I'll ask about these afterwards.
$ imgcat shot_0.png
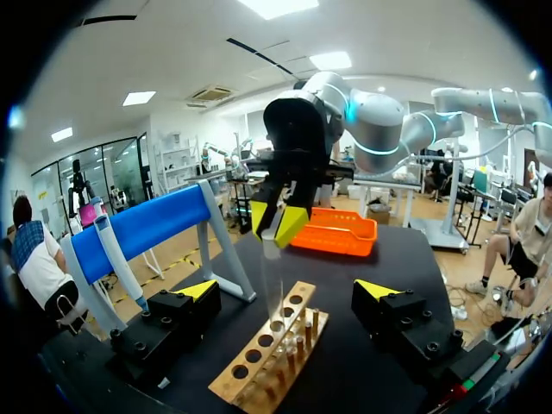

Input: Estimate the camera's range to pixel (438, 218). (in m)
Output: 2.33 m
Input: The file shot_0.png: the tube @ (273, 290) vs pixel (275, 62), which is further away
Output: Pixel (275, 62)
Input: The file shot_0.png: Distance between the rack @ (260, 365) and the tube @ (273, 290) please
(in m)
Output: 0.10 m
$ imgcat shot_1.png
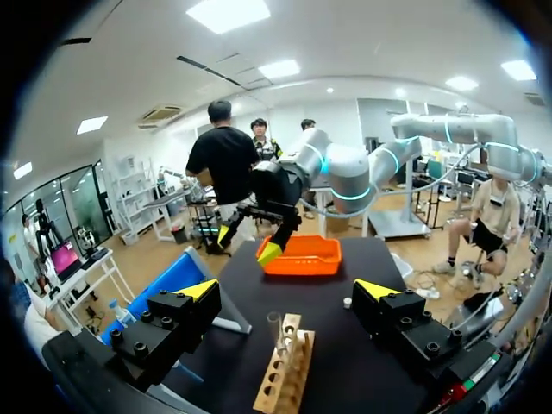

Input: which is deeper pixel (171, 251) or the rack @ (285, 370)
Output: Pixel (171, 251)
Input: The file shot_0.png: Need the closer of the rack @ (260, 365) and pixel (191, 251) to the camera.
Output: The rack @ (260, 365)
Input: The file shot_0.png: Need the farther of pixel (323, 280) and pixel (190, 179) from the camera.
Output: Pixel (190, 179)
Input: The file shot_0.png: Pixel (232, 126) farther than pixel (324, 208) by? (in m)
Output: 4.87 m
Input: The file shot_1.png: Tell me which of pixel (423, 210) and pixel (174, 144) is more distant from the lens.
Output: Pixel (174, 144)
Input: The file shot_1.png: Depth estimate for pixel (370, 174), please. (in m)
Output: 0.45 m
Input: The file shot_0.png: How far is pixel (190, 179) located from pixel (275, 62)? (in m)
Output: 2.61 m
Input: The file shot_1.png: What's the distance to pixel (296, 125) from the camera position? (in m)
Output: 4.81 m
